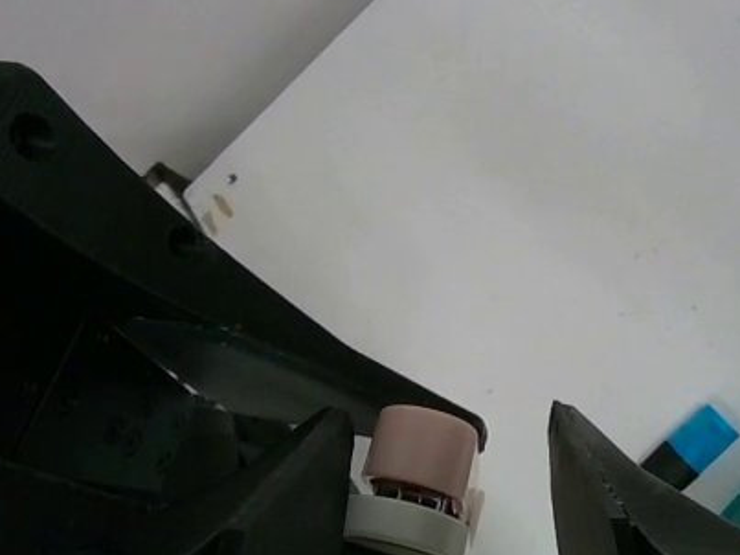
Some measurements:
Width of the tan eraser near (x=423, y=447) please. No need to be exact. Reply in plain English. It measures about 22 mm.
